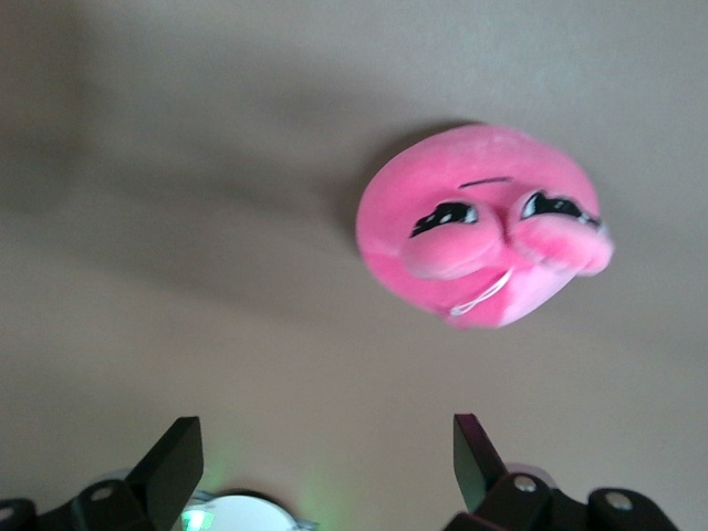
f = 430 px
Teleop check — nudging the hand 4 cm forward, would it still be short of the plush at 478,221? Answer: yes
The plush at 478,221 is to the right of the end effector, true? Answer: yes
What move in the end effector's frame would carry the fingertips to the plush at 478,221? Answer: right 7.8 cm, up 7.6 cm, forward 7.9 cm
